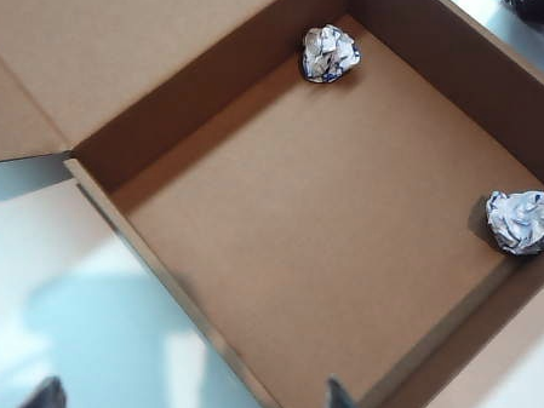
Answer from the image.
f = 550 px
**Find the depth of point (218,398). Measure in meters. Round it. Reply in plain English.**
The range from the camera to point (218,398) is 0.28 m.

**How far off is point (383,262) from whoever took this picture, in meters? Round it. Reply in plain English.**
Along the camera's viewing axis, point (383,262) is 0.31 m out.

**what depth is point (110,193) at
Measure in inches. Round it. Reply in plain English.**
Seen from the camera, point (110,193) lies at a depth of 12 in.

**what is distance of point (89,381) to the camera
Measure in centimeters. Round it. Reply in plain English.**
Measured from the camera, point (89,381) is 28 cm away.

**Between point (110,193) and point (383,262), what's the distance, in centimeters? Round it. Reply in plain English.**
Point (383,262) lies at a distance from point (110,193) of about 16 cm.

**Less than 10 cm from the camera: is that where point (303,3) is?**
No

